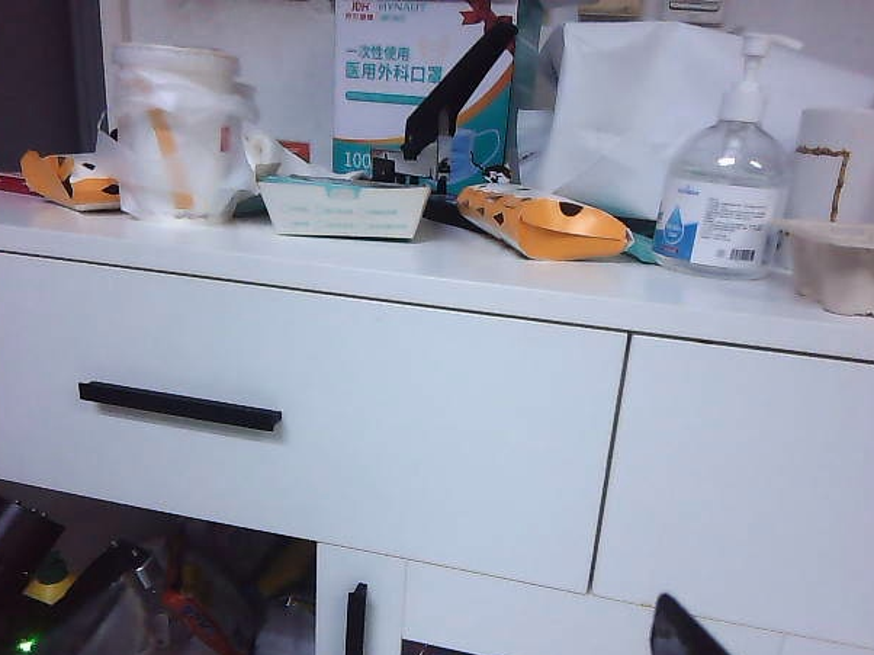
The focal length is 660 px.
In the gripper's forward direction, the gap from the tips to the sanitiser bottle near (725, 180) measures 38.3 cm.
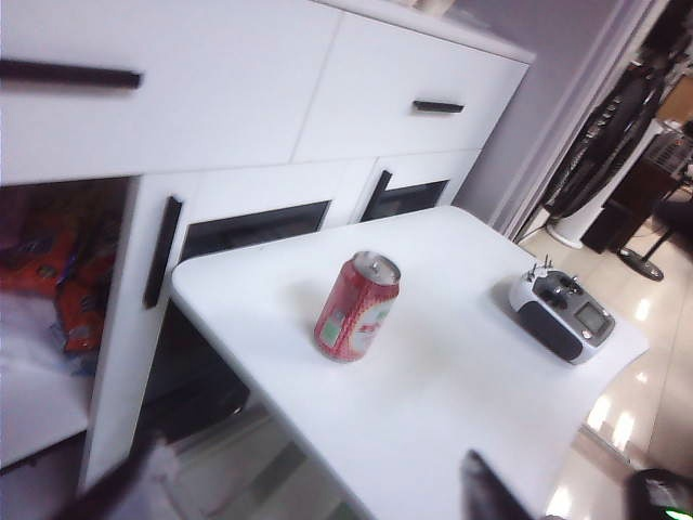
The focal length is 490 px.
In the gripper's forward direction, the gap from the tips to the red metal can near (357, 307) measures 34.0 cm.
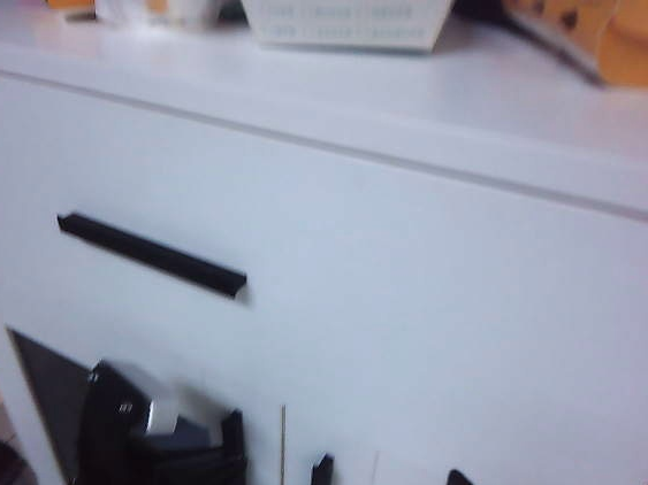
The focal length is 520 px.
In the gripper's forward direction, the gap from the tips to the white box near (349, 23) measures 26.5 cm.
